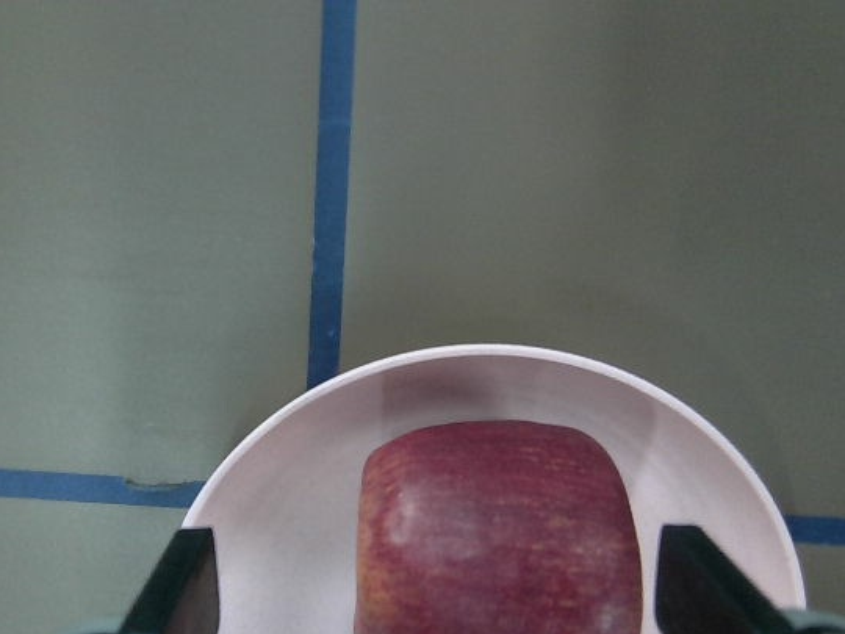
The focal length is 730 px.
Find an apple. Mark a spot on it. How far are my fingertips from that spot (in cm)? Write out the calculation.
Where the fingertips would meet: at (434, 551), depth ≈ 15.9 cm
Apple: at (499, 594), depth ≈ 16.1 cm
Forward = object depth − fingertip depth = 16.1 − 15.9 = 0.2 cm
Right of the fingertips ≈ 1.4 cm
Down from the fingertips ≈ 1.0 cm
Straight-line distance = √(forward² + right² + down²) = √(0.2² + 1.4² + 1.0²) = 1.7 cm
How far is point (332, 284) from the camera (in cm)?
22.6
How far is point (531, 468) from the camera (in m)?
0.174
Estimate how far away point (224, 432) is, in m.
0.237
